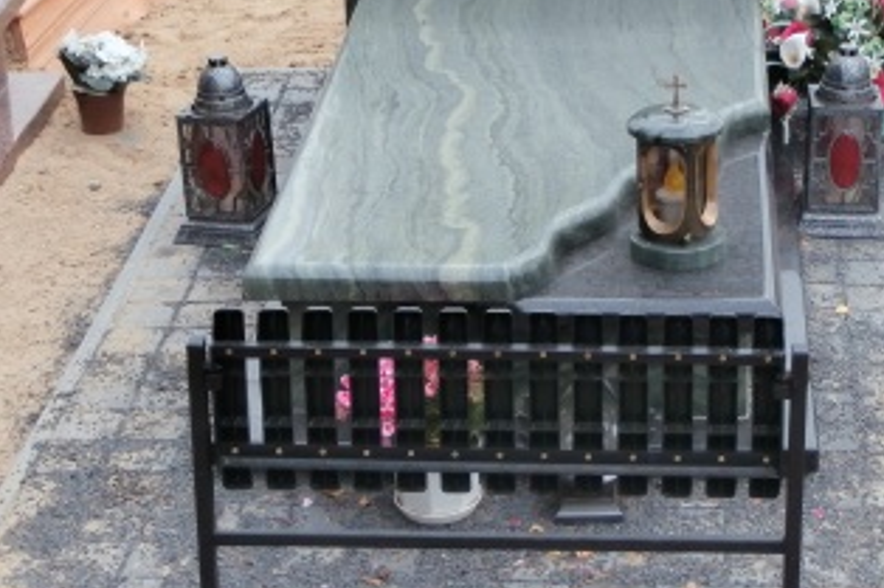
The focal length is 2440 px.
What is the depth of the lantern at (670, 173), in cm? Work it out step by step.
Edges: (676, 75), (676, 271)
True size ≈ 29.5 cm
Size in pixels = 271 − 75 = 196 px
Distance = focal length × true size / size in pixels = 2440 × 29.5 / 196 = 367.2 cm
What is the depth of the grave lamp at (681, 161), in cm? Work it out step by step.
Edges: (676, 75), (676, 271)
True size ≈ 29.4 cm
Size in pixels = 271 − 75 = 196 px
Distance = focal length × true size / size in pixels = 2440 × 29.4 / 196 = 366.0 cm
